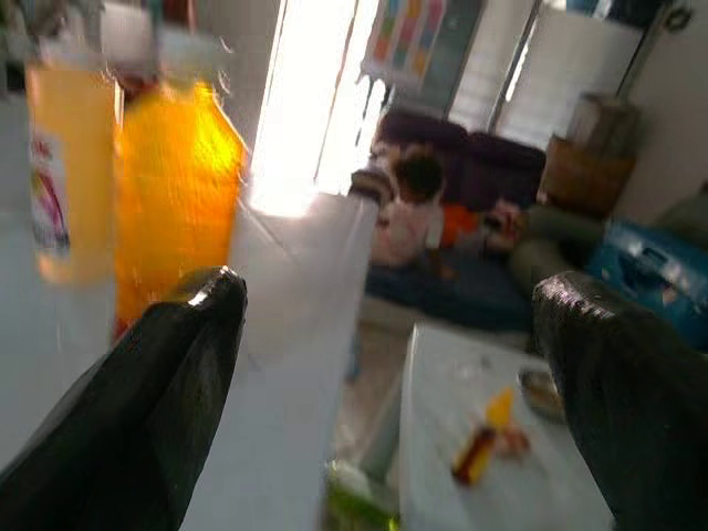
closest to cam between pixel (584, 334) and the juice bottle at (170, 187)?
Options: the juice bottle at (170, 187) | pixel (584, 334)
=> pixel (584, 334)
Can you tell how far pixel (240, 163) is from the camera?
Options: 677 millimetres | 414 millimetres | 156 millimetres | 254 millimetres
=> 254 millimetres
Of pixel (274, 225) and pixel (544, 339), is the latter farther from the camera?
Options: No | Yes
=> No
